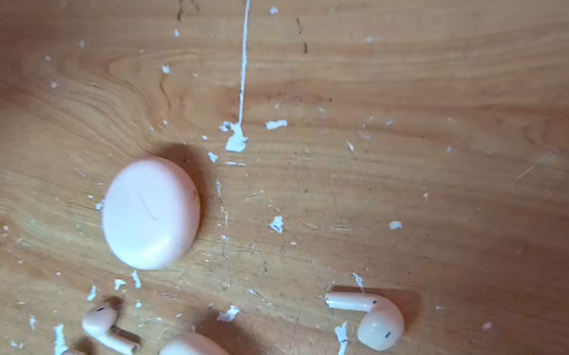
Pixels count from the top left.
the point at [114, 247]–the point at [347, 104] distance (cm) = 12
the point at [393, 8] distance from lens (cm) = 19
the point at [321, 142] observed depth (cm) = 19
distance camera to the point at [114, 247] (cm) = 19
